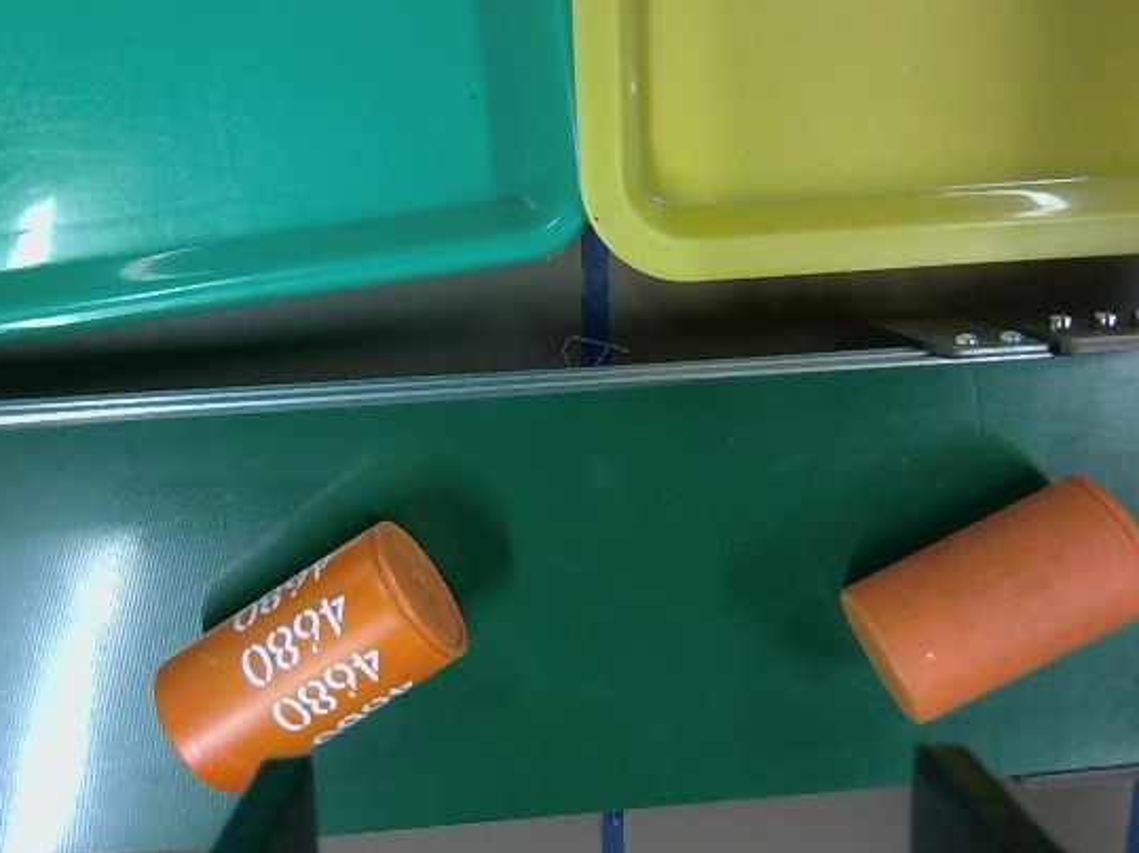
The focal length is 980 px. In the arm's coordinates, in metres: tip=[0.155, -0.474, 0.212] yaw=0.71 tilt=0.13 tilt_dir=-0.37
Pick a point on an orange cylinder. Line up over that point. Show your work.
Orange cylinder: pixel (358, 626)
Spot straight below the gripper: (546, 513)
Error right in the picture ~ -0.055 m
Error up in the picture ~ -0.019 m
Picture right, in the arm's axes = (cos(yaw), sin(yaw)) = (cos(0.71), sin(0.71)) = (0.758, 0.652)
Picture up, in the arm's axes = (-sin(yaw), cos(yaw)) = (-0.652, 0.758)
Move = error right * picture right + error up * picture up = -0.055 * (0.758, 0.652) + (-0.019) * (-0.652, 0.758) = (-0.029, -0.050) m
New position = tip + move = (0.155, -0.474) + (-0.029, -0.050) = (0.126, -0.524) m
Distance to move = sqrt((-0.029)**2 + (-0.050)**2) = 0.058 m
Lined up already (within 0.02 m)? 0.058 >= 0.02, so no
